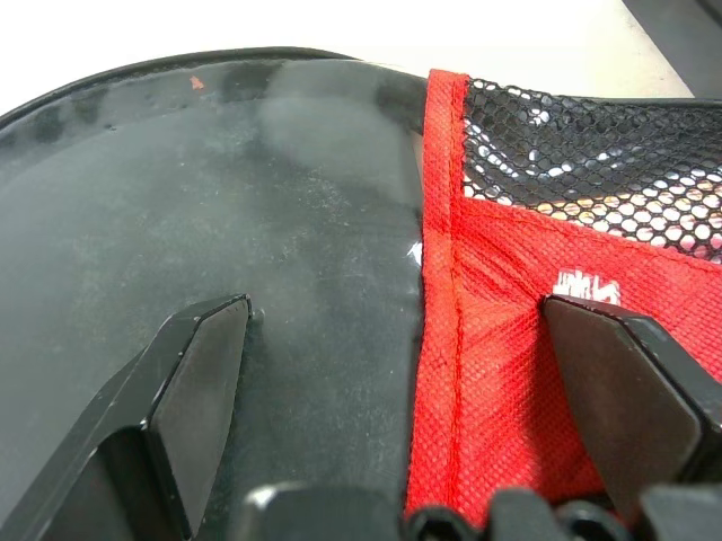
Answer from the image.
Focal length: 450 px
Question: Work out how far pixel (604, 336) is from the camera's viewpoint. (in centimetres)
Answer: 7.8 centimetres

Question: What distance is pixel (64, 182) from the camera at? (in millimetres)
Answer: 134 millimetres

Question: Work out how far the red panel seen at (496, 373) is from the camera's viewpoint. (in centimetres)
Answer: 9.6 centimetres

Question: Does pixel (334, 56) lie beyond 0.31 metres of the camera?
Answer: nope

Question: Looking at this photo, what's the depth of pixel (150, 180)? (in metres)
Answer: 0.133 metres

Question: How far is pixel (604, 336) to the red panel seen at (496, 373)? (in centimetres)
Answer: 2.5 centimetres

